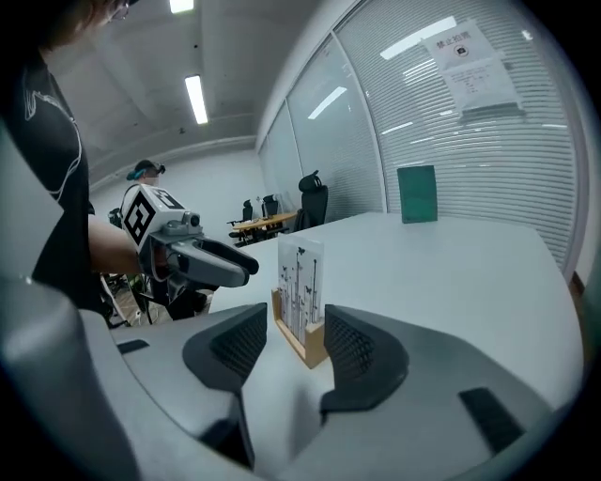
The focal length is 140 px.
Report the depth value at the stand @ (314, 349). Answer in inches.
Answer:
5.2 inches
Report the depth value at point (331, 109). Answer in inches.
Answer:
39.6 inches
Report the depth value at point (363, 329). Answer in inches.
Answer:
2.7 inches
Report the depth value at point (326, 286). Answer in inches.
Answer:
11.6 inches
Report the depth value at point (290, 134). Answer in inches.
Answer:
69.9 inches
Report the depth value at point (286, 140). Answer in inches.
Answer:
75.7 inches
